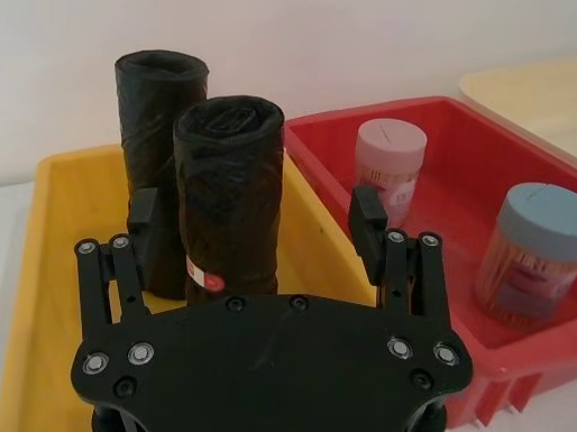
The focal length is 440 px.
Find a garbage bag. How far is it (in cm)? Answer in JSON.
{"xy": [227, 137], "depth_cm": 17.6}
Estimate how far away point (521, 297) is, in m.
0.286
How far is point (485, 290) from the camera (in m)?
0.309
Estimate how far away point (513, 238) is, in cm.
27.6
